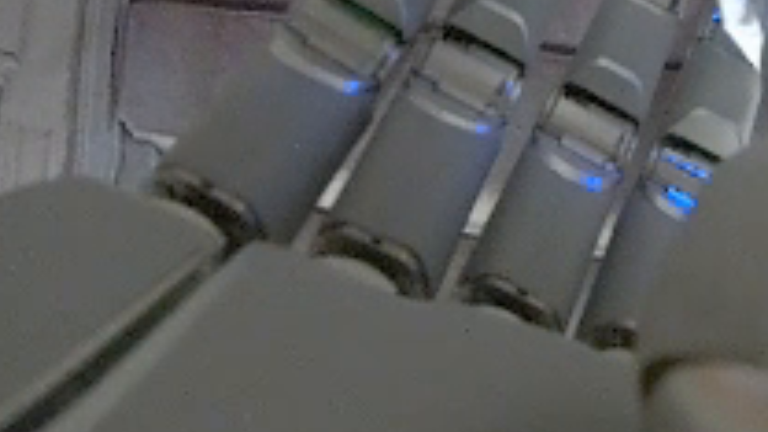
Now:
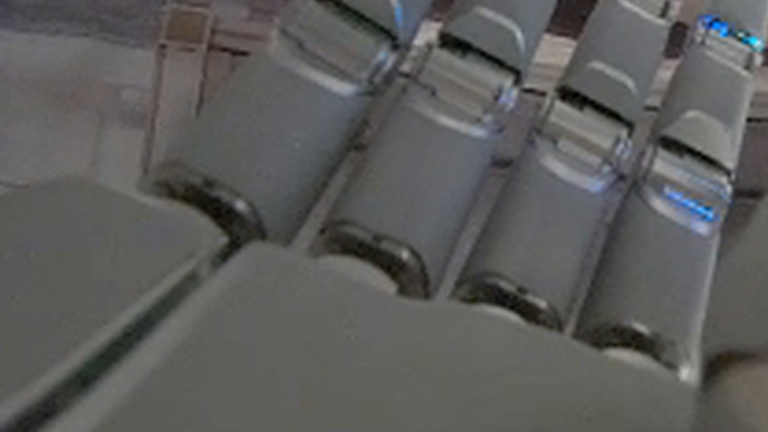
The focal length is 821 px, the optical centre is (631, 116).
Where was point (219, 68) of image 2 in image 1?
out of view
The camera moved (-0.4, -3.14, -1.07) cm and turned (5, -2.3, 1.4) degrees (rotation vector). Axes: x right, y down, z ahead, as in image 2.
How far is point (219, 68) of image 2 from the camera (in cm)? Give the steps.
Match in image 1: out of view, so can't triangulate
Depth by eye ≈ 54.1 cm
